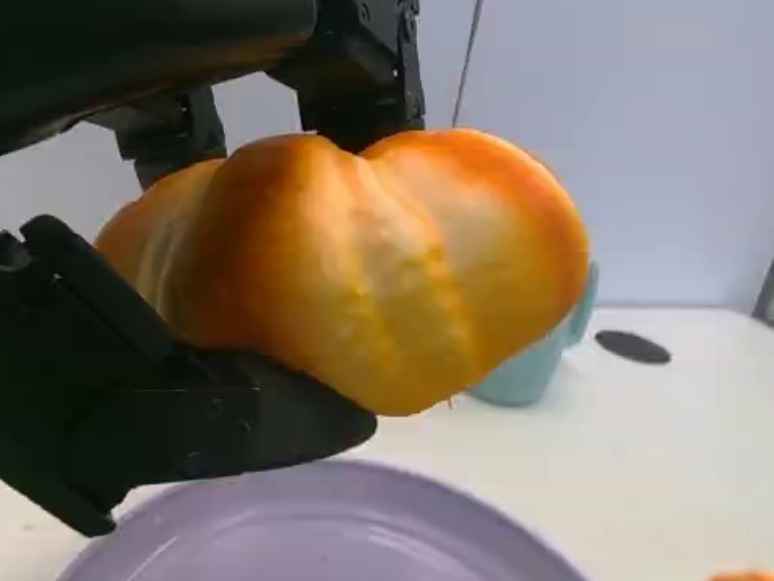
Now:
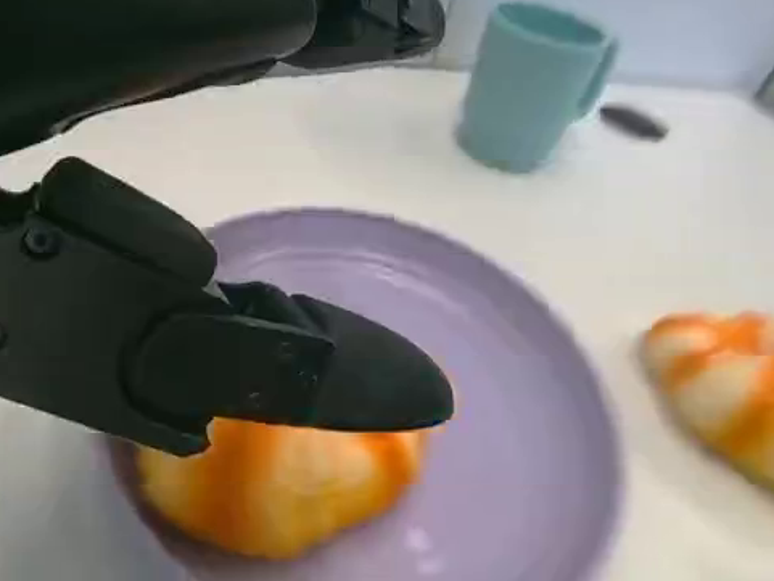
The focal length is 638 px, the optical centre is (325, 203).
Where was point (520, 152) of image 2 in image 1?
[517, 384]
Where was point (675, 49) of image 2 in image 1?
[658, 271]
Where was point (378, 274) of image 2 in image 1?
[369, 536]
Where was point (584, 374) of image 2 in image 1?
out of view
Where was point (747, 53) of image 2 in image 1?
[730, 272]
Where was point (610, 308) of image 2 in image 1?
[647, 566]
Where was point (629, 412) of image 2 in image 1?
out of view
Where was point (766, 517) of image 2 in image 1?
out of view
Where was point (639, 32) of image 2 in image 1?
[619, 258]
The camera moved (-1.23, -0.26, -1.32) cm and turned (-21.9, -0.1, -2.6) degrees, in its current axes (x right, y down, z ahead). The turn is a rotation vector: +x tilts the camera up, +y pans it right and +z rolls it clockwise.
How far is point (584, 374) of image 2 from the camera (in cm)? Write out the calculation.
Same point in image 1: out of view, so can't triangulate
Depth: about 28.2 cm
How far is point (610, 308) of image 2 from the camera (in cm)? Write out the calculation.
Same point in image 1: (647, 566)
Lens distortion: too large to triangulate
Depth: about 37.8 cm
